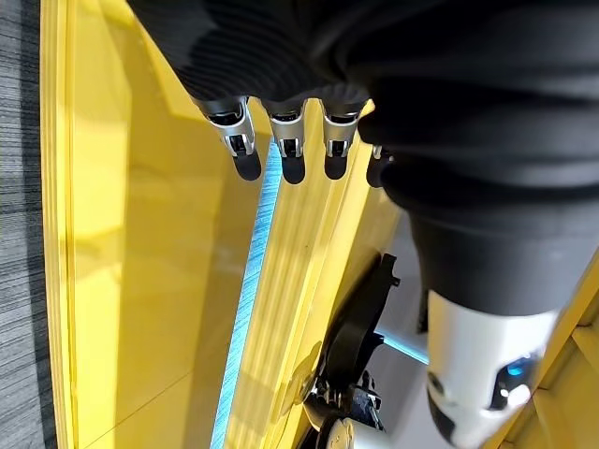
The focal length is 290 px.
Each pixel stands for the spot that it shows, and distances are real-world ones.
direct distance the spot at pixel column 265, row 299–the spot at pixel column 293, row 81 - 16.9 cm
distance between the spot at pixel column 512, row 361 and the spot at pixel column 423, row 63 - 6.3 cm
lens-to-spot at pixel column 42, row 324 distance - 45.6 cm
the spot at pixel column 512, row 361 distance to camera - 6.4 cm
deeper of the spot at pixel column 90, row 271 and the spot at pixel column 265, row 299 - the spot at pixel column 90, row 271
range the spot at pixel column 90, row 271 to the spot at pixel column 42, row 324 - 19.7 cm
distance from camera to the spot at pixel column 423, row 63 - 4.7 cm
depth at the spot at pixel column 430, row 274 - 6.5 cm
